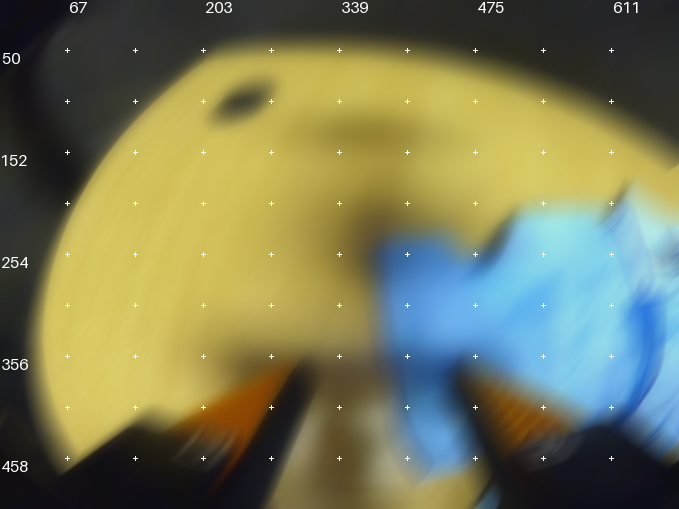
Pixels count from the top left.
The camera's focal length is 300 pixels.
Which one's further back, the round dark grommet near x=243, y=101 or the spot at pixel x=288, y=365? round dark grommet near x=243, y=101
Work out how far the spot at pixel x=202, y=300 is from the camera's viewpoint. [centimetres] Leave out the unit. 17.4
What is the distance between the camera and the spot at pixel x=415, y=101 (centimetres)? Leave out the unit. 23.4
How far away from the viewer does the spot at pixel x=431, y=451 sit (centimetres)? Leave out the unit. 12.3
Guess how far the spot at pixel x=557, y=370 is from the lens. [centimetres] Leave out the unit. 13.3
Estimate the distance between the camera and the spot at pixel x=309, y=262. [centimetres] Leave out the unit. 17.8
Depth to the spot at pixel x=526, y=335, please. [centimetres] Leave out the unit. 14.6
